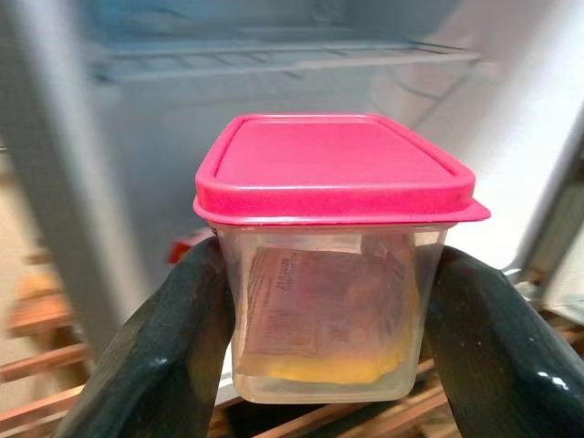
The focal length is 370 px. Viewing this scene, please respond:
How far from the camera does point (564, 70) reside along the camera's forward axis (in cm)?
31.2

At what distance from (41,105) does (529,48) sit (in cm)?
38.0

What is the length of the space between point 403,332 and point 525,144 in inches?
13.27

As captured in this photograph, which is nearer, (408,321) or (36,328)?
(408,321)

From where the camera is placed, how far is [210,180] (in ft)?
0.251

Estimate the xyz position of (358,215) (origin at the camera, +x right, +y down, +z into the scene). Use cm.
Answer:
(1.3, -0.1, 7.6)

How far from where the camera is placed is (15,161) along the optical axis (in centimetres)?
14.3

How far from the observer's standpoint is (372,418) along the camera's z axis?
0.293 metres

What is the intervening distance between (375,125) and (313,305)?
0.242 feet

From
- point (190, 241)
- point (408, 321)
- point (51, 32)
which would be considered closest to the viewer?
point (408, 321)

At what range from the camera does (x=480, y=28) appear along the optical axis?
1.194 feet

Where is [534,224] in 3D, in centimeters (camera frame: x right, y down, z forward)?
(24.1, 0.5, 37.1)

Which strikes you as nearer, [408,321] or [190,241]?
[408,321]

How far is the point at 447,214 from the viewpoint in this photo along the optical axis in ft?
0.248

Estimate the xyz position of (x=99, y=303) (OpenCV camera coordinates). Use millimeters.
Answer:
(-102, 44, 191)

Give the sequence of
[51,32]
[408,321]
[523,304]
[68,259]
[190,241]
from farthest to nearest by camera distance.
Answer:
[190,241], [68,259], [51,32], [408,321], [523,304]

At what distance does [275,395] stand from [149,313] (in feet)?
0.194

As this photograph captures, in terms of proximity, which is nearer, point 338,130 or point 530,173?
point 338,130

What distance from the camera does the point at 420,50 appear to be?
16.37 inches

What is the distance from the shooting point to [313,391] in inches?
4.28

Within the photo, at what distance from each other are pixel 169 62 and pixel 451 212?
299 millimetres

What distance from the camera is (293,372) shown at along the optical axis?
0.108 metres
